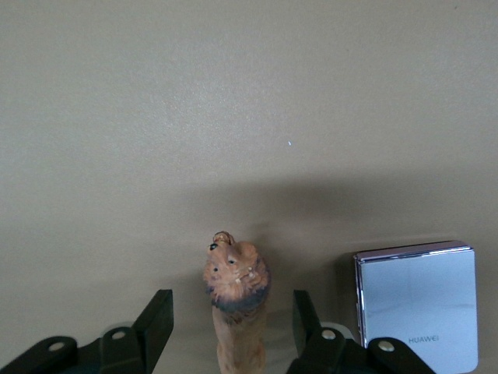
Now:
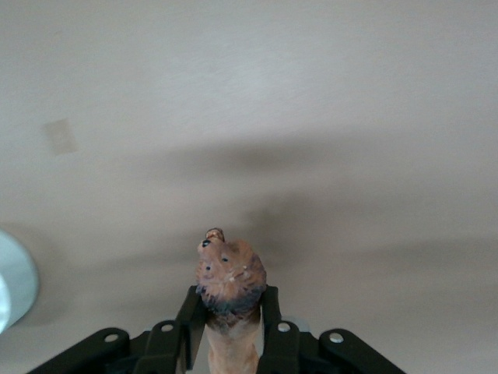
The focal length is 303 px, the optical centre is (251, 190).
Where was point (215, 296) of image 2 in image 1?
moved
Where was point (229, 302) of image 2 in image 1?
moved
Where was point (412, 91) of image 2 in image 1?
[52, 62]
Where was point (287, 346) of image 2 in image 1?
on the gripper
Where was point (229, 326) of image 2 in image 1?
moved
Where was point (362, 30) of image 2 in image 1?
out of view
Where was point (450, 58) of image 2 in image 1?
[95, 18]
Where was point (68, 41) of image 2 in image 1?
out of view
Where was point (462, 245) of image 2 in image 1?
[164, 278]
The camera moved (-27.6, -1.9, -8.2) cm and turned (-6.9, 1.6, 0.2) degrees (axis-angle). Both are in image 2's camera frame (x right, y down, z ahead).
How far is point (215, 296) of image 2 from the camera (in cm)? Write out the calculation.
Same point in image 1: it moved, so can't triangulate
Depth ≈ 13.4 cm
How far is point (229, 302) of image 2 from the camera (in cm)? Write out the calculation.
Same point in image 1: it moved, so can't triangulate
Depth ≈ 13.3 cm
